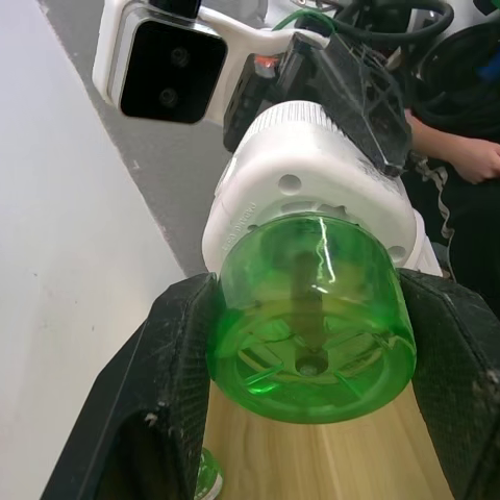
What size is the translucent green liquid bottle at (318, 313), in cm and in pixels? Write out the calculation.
Physical size ≈ 4.6 cm
Endpoints: (301, 421), (334, 219)
Size in pixels = √((334 - 301)² + (421 - 219)²) = 205 px
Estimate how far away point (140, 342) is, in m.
0.071
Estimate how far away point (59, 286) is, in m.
0.400
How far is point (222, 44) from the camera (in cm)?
15.9
